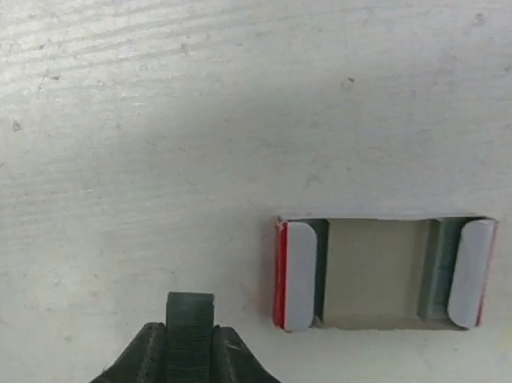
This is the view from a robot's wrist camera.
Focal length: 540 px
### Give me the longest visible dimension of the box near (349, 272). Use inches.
2.7 inches.

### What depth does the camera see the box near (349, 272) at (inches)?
7.3 inches.

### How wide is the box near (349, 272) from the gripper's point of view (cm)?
4.0 centimeters.

